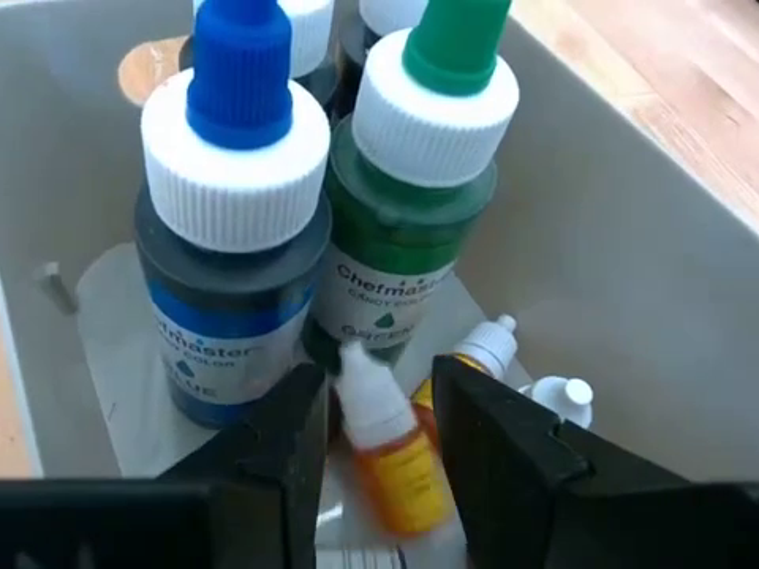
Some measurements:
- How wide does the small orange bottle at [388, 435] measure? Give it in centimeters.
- Approx. 1.7 centimeters
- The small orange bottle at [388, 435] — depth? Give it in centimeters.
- Approx. 12.5 centimeters
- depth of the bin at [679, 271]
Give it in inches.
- Approx. 4.5 inches
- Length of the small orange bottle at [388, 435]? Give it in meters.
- Approx. 0.050 meters
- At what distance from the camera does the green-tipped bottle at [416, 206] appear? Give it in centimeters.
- Approx. 9.8 centimeters
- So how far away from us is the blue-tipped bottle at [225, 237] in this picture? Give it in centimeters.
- Approx. 8.0 centimeters
